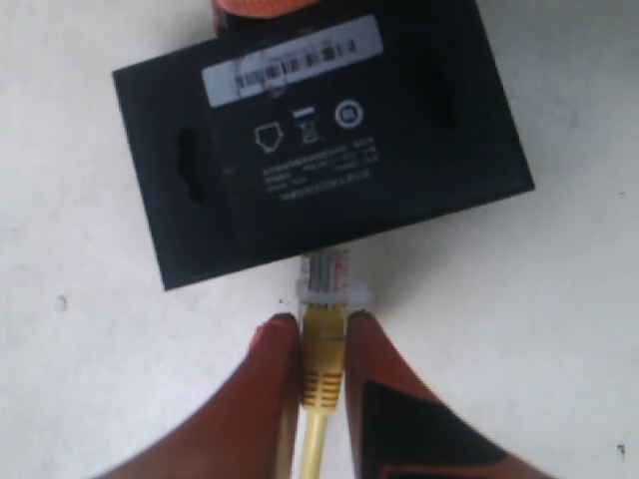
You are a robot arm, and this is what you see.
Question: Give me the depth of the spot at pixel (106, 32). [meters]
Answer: Its depth is about 0.13 meters.

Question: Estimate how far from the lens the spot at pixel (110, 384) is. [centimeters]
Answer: It's 14 centimeters away.

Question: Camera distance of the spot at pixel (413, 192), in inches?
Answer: Estimated at 4 inches.

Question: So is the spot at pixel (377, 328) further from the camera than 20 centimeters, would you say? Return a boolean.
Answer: false

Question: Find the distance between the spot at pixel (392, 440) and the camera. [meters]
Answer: Approximately 0.07 meters.

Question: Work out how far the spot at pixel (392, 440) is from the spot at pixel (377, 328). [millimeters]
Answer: Just about 38 millimeters.

